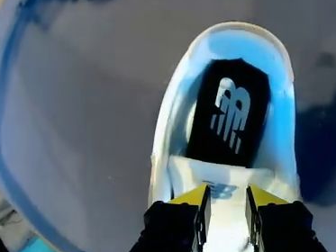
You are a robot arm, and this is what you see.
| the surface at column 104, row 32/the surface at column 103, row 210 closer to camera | the surface at column 104, row 32 |
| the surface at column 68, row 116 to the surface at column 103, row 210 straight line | 0.138 meters |
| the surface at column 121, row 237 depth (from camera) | 0.253 meters |
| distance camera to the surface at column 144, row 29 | 0.197 meters |
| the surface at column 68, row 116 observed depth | 0.243 meters |
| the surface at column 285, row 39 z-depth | 0.157 meters |
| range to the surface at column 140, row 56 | 0.202 meters |
